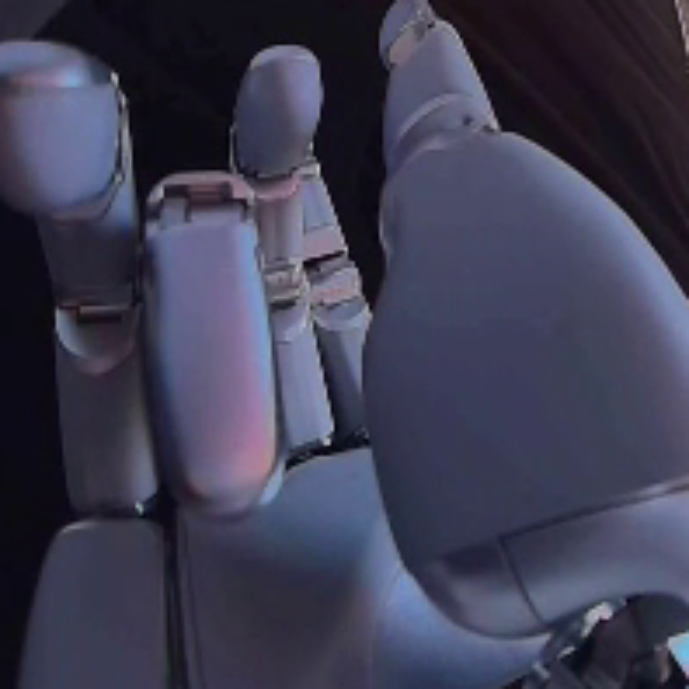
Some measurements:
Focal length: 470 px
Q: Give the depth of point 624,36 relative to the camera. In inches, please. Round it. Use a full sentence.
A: The depth of point 624,36 is 54 inches.
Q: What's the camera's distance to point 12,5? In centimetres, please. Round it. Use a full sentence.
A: Point 12,5 is at a depth of 23 centimetres.
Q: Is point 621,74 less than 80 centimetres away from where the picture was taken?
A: no
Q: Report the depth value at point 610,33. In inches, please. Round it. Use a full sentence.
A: Point 610,33 is at a depth of 52 inches.
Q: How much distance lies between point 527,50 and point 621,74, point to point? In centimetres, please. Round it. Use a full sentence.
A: Measured point to point, point 527,50 and point 621,74 are 54 centimetres apart.
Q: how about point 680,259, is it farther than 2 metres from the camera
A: no
